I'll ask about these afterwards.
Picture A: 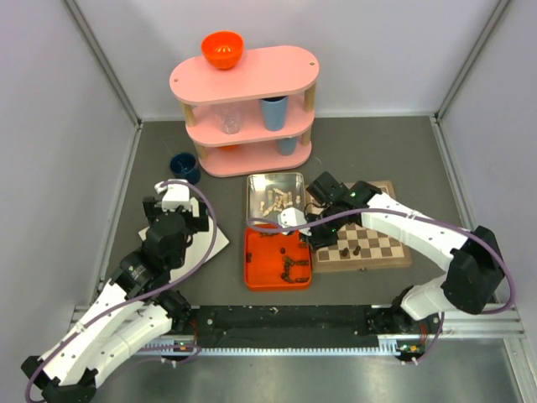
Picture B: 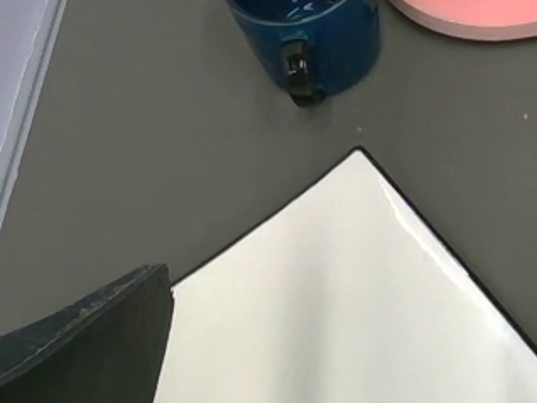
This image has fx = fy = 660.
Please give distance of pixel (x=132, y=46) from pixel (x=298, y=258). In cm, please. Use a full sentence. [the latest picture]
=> Pixel (x=132, y=46) and pixel (x=298, y=258) sit about 22.6 cm from each other.
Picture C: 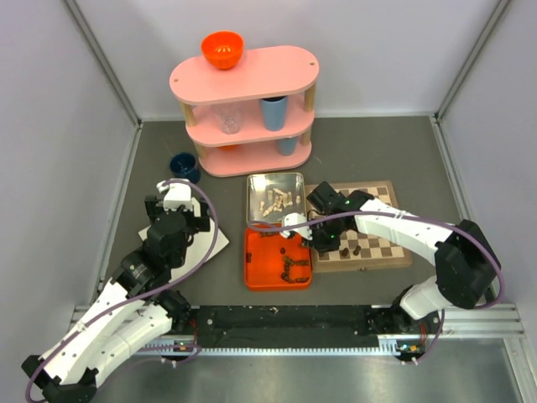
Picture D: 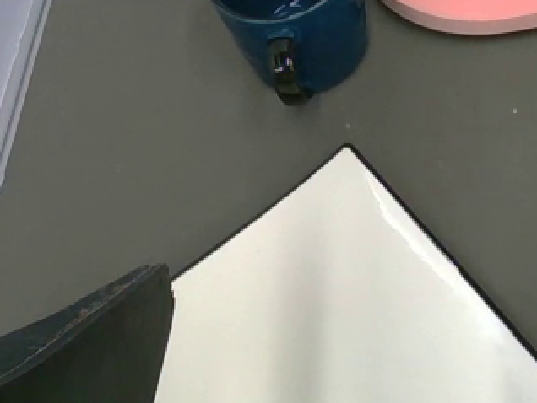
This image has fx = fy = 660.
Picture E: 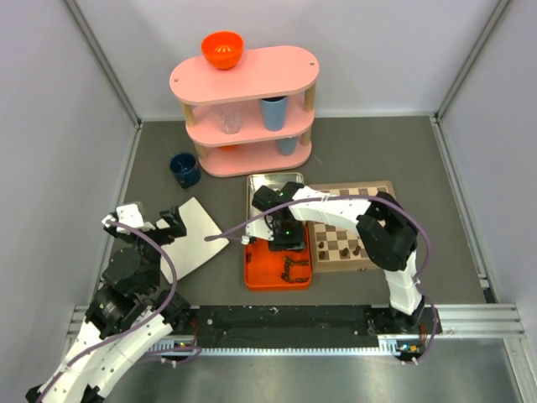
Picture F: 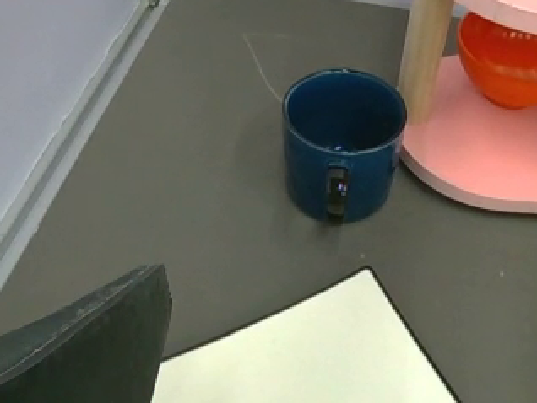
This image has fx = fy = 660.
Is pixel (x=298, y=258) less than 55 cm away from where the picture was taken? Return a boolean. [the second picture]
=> True
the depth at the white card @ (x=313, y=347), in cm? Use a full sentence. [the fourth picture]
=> The estimated depth of the white card @ (x=313, y=347) from the camera is 35.8 cm.
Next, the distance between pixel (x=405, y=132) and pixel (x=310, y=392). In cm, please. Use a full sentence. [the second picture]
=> The 3D distance between pixel (x=405, y=132) and pixel (x=310, y=392) comes to 17.0 cm.
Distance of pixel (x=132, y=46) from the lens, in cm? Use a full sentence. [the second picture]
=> The camera sees pixel (x=132, y=46) at a depth of 50.7 cm.
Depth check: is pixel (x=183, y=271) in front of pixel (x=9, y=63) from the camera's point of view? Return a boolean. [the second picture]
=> True
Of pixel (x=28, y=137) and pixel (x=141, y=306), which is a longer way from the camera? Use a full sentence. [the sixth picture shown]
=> From the camera's viewpoint, the farther of pixel (x=28, y=137) and pixel (x=141, y=306) is pixel (x=28, y=137).
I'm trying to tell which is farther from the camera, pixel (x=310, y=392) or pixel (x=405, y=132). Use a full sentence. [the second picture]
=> Between pixel (x=310, y=392) and pixel (x=405, y=132), the object deeper in the scene is pixel (x=405, y=132).
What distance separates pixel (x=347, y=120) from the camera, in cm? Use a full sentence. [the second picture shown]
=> Pixel (x=347, y=120) lies at roughly 42.8 cm from the camera.
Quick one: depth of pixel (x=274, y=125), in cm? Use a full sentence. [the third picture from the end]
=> Looking through the camera, pixel (x=274, y=125) is about 43.6 cm away.
